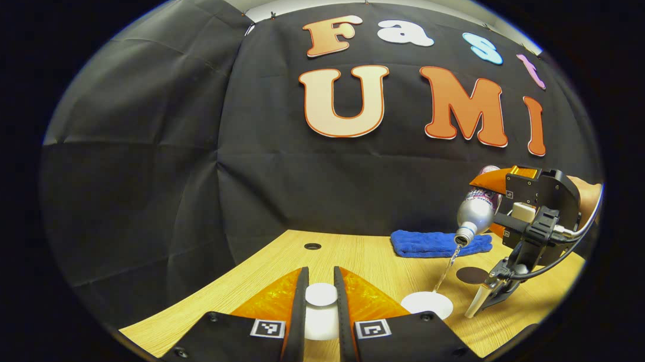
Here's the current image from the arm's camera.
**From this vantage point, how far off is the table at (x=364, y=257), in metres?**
Somewhere near 0.507 m.

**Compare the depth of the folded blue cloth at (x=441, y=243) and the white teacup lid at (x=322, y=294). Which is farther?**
the folded blue cloth

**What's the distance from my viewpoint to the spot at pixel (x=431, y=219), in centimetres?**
Maybe 59.9 cm.

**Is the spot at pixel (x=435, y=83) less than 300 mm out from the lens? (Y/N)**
N

